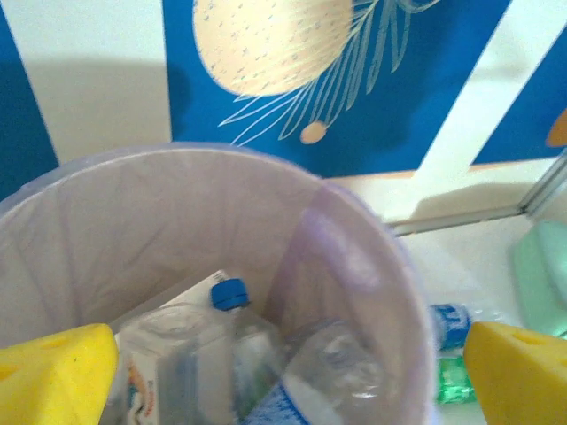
Query: Of the point at 183,243 and the point at 219,328, which has the smaller depth? Return JSON.
Result: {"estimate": "point at 219,328"}
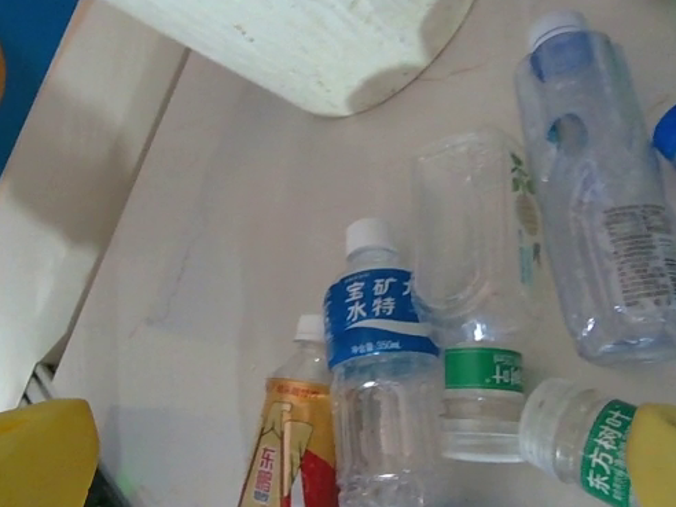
Query: Of the point at 382,346 and the point at 583,313, which has the smaller depth? Return JSON.
Result: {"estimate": "point at 583,313"}
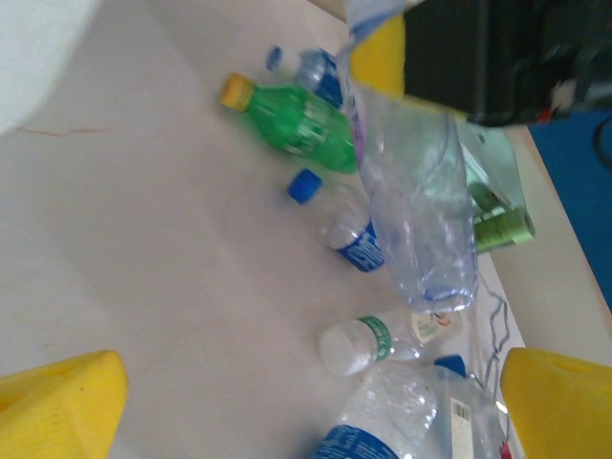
Query: Of the point at 196,372 and the point at 368,118, which has the smaller depth? Return JSON.
Result: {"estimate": "point at 368,118"}
